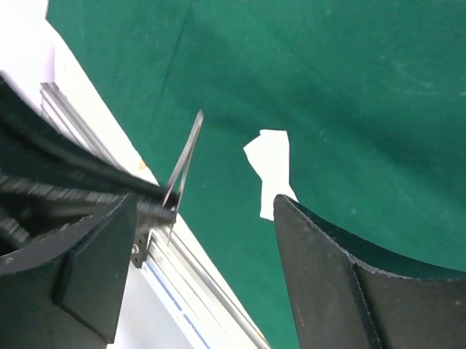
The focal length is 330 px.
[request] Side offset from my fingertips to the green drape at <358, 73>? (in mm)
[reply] 88 mm to the right
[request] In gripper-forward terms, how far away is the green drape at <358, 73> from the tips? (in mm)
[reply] 76 mm
